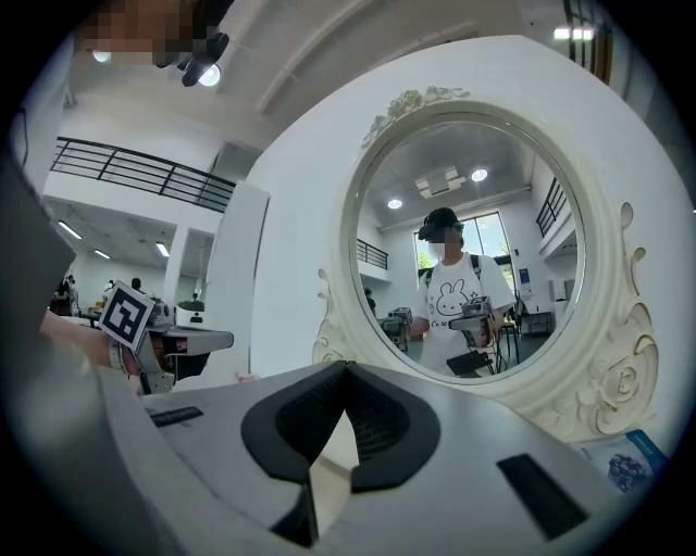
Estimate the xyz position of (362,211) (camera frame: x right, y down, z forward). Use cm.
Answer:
(3.7, -17.0, 40.9)

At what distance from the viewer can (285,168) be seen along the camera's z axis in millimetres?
971

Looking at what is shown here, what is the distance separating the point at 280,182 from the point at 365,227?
0.923 m

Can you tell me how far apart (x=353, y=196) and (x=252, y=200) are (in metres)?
0.951

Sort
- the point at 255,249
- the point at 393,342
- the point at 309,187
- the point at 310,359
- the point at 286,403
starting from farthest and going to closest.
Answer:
the point at 255,249, the point at 309,187, the point at 310,359, the point at 393,342, the point at 286,403

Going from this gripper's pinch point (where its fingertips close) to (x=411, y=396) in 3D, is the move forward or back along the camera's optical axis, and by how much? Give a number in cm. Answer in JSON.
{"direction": "back", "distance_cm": 4.1}

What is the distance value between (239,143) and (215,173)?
103.3 cm

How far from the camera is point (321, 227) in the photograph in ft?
1.647

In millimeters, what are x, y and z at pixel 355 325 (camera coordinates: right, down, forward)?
(13, 94, 309)

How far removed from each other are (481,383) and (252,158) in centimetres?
550.6

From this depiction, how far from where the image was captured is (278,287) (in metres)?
0.669

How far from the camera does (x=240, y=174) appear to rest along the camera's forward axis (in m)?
3.353

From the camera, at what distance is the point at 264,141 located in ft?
11.520

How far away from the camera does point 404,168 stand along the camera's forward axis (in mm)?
358

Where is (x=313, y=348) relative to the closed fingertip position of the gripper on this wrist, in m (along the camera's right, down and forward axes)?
(-0.081, 0.128, 0.285)

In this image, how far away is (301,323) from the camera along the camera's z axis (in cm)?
49.3

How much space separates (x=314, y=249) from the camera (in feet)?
1.662

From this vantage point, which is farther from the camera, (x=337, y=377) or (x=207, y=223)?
(x=207, y=223)

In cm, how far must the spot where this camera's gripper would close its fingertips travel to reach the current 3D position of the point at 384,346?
20.3

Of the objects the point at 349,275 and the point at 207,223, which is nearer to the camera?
the point at 349,275

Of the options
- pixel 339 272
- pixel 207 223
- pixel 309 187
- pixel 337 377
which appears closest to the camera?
pixel 337 377

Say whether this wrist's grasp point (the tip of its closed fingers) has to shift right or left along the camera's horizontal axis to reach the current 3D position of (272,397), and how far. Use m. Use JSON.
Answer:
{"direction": "left", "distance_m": 0.028}

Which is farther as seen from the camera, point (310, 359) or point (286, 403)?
point (310, 359)

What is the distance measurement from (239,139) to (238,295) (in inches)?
189.00

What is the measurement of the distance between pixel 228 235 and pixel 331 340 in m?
0.934

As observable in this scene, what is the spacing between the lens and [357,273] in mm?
375

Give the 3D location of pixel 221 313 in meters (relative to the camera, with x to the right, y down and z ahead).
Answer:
(-0.716, 0.207, 0.781)
